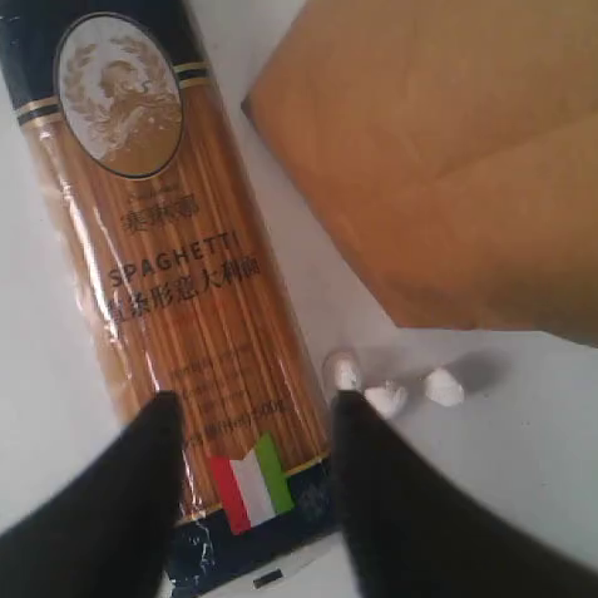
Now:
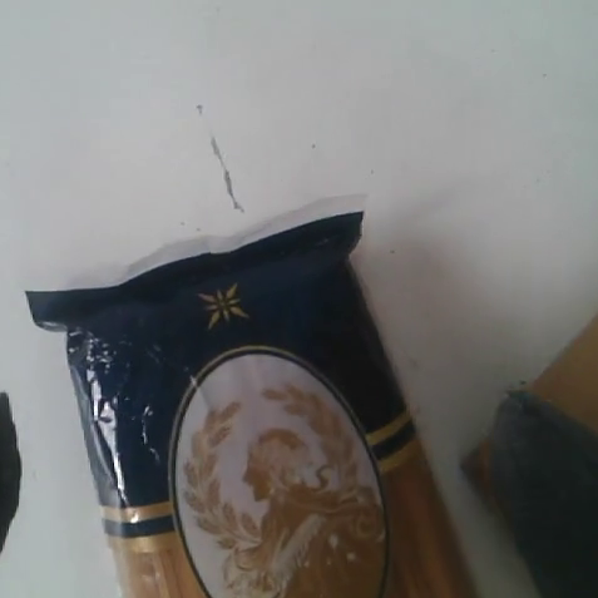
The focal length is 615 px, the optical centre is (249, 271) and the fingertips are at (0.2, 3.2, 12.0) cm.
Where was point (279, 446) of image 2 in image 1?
[120, 69]
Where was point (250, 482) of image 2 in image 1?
[102, 87]
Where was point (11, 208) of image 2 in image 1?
out of view
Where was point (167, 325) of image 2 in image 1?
out of view
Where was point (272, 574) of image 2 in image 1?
[116, 134]
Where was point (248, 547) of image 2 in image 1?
[102, 120]
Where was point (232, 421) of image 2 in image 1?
[91, 54]
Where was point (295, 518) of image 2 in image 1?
[129, 107]
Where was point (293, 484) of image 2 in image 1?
[129, 90]
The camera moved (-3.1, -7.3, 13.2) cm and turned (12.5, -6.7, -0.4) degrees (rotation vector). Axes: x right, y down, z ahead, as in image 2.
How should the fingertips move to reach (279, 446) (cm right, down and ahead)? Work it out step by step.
Match in image 1: (120, 69)
Lens distortion: small
With the camera's turn undone = (120, 69) rotated by (-12.5, 6.7, 0.4) degrees = (199, 211)
Disparity in y = 211 - 446 = -235 px
Pixels from centre = 211 - 271 = -60 px
Depth = (focal length * move down - pixels from centre * move ahead) / disparity = (615 * (-7.3) - (-60) * 13.2) / (-235) = (-4489.5 - (-792)) / (-235) = -3697.5 / (-235) = 15.7 cm
Right of the camera = (x - centre x) * depth / focal length = (279 - 249) * 15.7 / 615 = 0.8 cm
Down from the camera = (y - centre y) * depth / focal length = (446 - 271) * 15.7 / 615 = 4.5 cm
Offset = (right, down, depth) - fingertips = (0.8, 4.5, 15.7) - (0.2, 3.2, 12.0) = (0.6, 1.3, 3.7) cm
Between the fingers? no
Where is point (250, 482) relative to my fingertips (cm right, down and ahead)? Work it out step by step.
Match in image 1: (102, 87)
Lens distortion: small
With the camera's turn undone = (102, 87) rotated by (-12.5, 6.7, 0.4) degrees = (182, 228)
Disparity in y = 228 - 482 = -254 px
Pixels from centre = 228 - 271 = -43 px
Depth = (focal length * move down - pixels from centre * move ahead) / disparity = (615 * (-7.3) - (-43) * 13.2) / (-254) = (-4489.5 - (-567.6)) / (-254) = -3921.9 / (-254) = 15.4 cm
Right of the camera = (x - centre x) * depth / focal length = (250 - 249) * 15.4 / 615 = 0.0 cm
Down from the camera = (y - centre y) * depth / focal length = (482 - 271) * 15.4 / 615 = 5.3 cm
Offset = (right, down, depth) - fingertips = (0.0, 5.3, 15.4) - (0.2, 3.2, 12.0) = (-0.2, 2.1, 3.4) cm
Between the fingers? no
